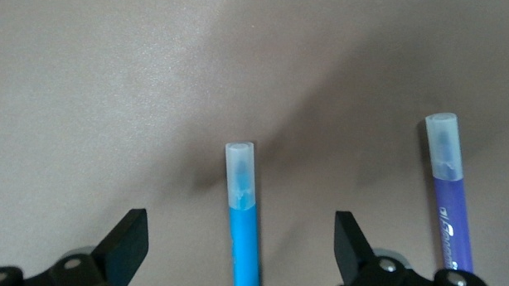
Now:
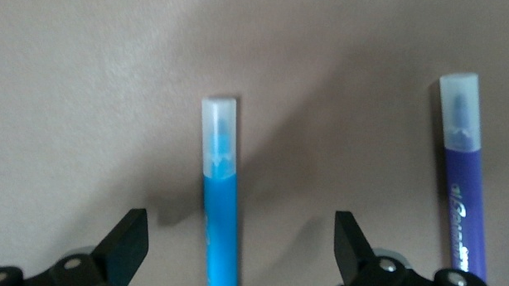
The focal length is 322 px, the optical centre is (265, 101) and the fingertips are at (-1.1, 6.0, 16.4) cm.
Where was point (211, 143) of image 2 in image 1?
[235, 182]
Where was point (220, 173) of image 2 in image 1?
[242, 205]
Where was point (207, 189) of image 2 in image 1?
[233, 217]
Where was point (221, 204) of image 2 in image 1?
[245, 230]
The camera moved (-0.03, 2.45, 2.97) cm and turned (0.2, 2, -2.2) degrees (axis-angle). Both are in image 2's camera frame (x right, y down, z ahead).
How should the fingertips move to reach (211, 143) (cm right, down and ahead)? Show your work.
Same point in image 1: (235, 182)
Lens distortion: small
With the camera's turn undone = (235, 182) rotated by (-0.2, -2, 2.2) degrees = (220, 182)
Shift in y = 182 - 143 = 39 px
Pixels from centre = 182 - 101 = 81 px
Depth = (focal length * move down - pixels from centre * move ahead) / shift = (322 * 2.45 - 81 * 2.97) / 39 = (788.9 - 240.57) / 39 = 548.33 / 39 = 14.1 cm
Right of the camera = (x - centre x) * depth / focal length = (211 - 265) * 14.1 / 322 = -2.4 cm
Down from the camera = (y - centre y) * depth / focal length = (143 - 101) * 14.1 / 322 = 1.8 cm
Offset = (right, down, depth) - fingertips = (-2.4, 1.8, 14.1) - (-1.1, 6.0, 16.4) = (-1.3, -4.2, -2.3) cm
Between the fingers? no
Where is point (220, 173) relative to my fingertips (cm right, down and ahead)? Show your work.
Same point in image 1: (242, 205)
Lens distortion: small
With the camera's turn undone = (242, 205) rotated by (-0.2, -2, 2.2) degrees = (227, 205)
Shift in y = 205 - 173 = 32 px
Pixels from centre = 205 - 101 = 104 px
Depth = (focal length * move down - pixels from centre * move ahead) / shift = (322 * 2.45 - 104 * 2.97) / 32 = (788.9 - 308.88) / 32 = 480.02 / 32 = 15.0 cm
Right of the camera = (x - centre x) * depth / focal length = (220 - 265) * 15.0 / 322 = -2.1 cm
Down from the camera = (y - centre y) * depth / focal length = (173 - 101) * 15.0 / 322 = 3.4 cm
Offset = (right, down, depth) - fingertips = (-2.1, 3.4, 15.0) - (-1.1, 6.0, 16.4) = (-1.0, -2.6, -1.4) cm
Between the fingers? no
